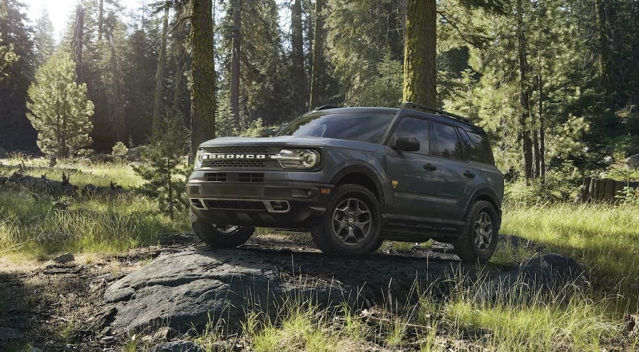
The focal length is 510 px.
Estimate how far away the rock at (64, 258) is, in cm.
727.3
